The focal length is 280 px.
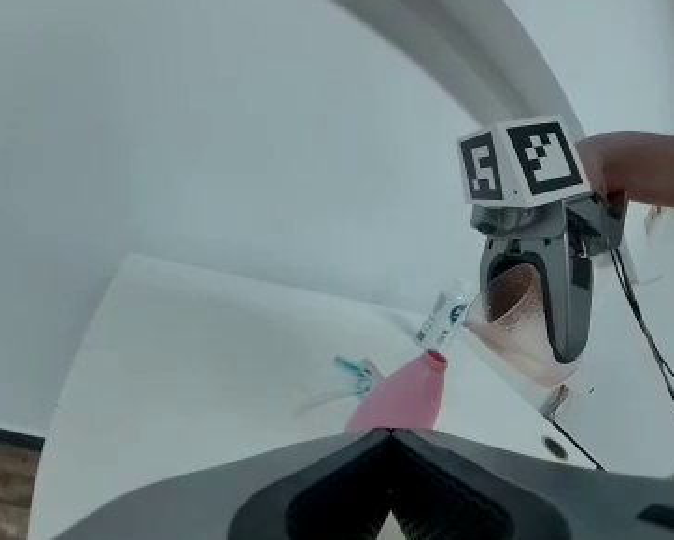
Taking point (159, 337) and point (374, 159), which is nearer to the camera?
point (159, 337)

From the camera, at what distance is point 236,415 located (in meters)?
0.265

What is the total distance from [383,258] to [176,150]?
1.687ft

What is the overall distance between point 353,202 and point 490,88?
0.490m

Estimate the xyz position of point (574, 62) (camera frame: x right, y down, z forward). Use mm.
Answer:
(564, -549, 472)

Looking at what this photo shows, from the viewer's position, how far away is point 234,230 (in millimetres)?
566

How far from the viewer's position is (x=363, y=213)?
25.58 inches

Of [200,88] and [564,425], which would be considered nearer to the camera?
[200,88]

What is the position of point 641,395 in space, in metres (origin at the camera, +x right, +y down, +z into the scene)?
(2.145, 0.878, 1.182)

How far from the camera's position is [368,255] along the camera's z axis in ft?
2.300

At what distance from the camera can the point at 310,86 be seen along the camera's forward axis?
50.2cm

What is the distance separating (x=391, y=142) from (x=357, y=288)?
0.365 metres

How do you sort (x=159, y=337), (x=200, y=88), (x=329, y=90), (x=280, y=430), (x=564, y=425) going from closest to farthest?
1. (x=280, y=430)
2. (x=159, y=337)
3. (x=200, y=88)
4. (x=329, y=90)
5. (x=564, y=425)

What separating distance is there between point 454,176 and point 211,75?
0.597m

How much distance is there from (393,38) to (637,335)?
7.857 ft

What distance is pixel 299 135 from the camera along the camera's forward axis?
0.535 meters

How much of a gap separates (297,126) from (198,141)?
18.4 cm

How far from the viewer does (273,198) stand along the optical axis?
568 millimetres

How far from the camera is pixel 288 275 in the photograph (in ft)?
2.121

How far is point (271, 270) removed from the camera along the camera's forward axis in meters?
0.627

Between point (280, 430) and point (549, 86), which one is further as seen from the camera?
point (549, 86)

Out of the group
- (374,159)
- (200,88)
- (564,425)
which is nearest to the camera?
(200,88)

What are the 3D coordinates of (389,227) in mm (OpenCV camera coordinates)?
(128, -108, 688)
